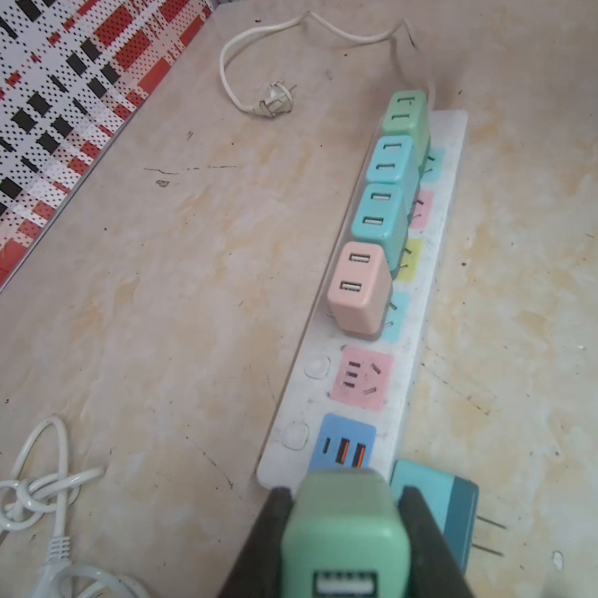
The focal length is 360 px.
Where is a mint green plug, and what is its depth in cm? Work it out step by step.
Pixel: (346, 538)
Edge pixels: (281, 547), (409, 550)
Apparent size = sqrt((409 - 281)^2 + (550 - 547)^2) = 128 px
Physical size ≈ 2.6 cm
Distance = focal length * physical size / apparent size = 360 * 2.6 / 128 = 7.3 cm
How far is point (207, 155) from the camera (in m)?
0.43
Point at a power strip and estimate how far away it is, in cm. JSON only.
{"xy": [381, 361], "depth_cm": 22.3}
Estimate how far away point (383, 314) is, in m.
0.23
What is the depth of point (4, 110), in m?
0.46
